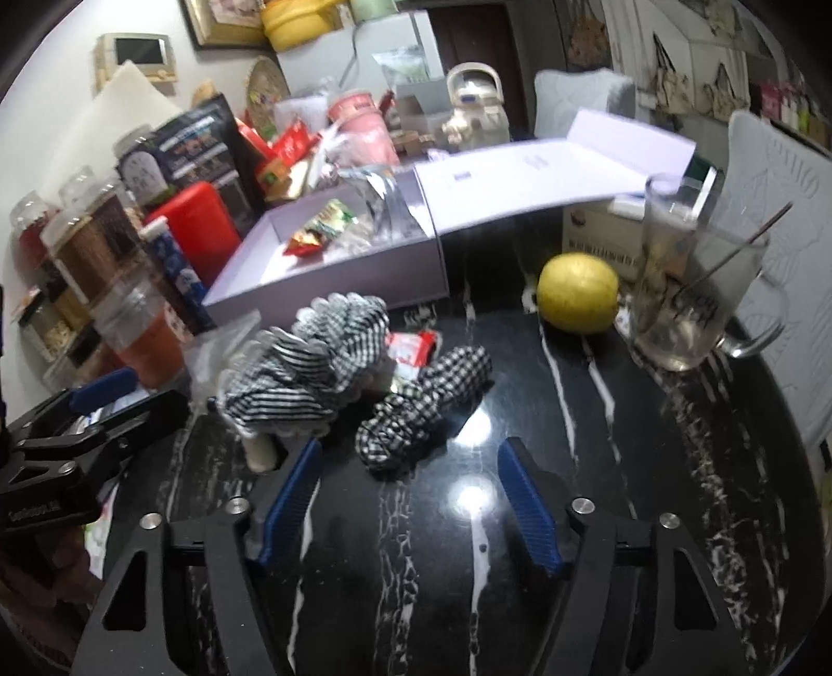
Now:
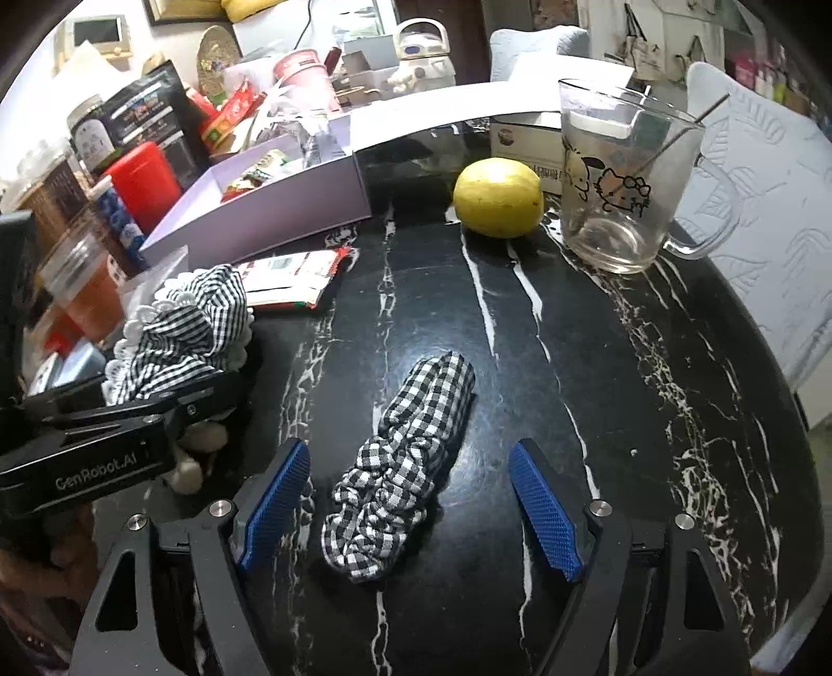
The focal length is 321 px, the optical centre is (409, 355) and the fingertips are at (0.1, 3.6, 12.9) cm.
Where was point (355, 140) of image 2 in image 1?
[436, 219]
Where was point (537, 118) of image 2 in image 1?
[610, 204]
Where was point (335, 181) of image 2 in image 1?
[417, 261]
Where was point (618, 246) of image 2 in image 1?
[676, 340]
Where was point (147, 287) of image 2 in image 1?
[217, 346]
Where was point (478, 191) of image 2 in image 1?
[564, 294]
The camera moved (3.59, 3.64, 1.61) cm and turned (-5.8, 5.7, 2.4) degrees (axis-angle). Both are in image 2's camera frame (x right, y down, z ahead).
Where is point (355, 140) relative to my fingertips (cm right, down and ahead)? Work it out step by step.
In image 1: (436, 219)
Lens distortion: too large to triangulate
Depth ≈ 21.8 cm
Right of the camera ≈ -4.4 cm
Down from the camera ≈ -17.6 cm
Offset = (right, down, depth) − fingertips = (-4.4, -17.6, 21.8) − (0.1, 3.6, 12.9) = (-4.5, -21.2, 8.9) cm
If I closed now, would that point be between the fingertips? no
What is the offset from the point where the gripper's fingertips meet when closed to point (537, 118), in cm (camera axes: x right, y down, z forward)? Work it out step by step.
In image 1: (610, 204)
Lens distortion: too large to triangulate
Depth ≈ 18.5 cm
Right of the camera ≈ 10.0 cm
Down from the camera ≈ -18.5 cm
Offset = (right, down, depth) − fingertips = (10.0, -18.5, 18.5) − (0.1, 3.6, 12.9) = (9.9, -22.1, 5.6) cm
If I closed now, would that point be between the fingertips? no
